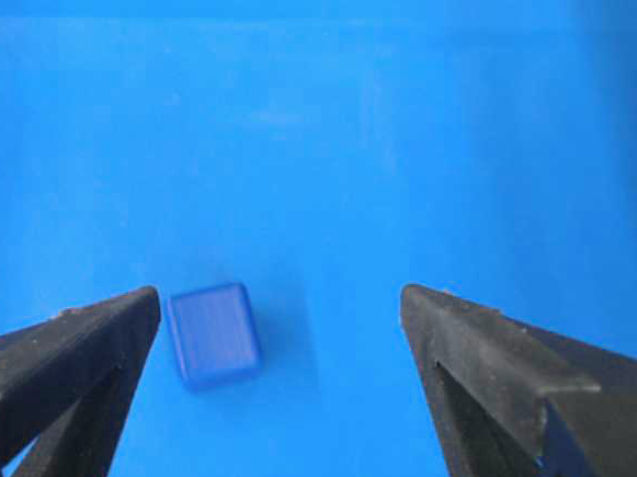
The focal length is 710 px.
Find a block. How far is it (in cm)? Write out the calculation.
Location: (215, 334)
Edge pixels: (203, 289), (224, 384)
Size in pixels = √((224 − 203)² + (384 − 289)²) = 97 px
Physical size ≈ 4.6 cm
Depth = focal length × physical size ÷ size in pixels = 710 × 4.6 ÷ 97 = 33.7 cm
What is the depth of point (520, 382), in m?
0.096
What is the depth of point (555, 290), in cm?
38.5
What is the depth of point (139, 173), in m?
0.387
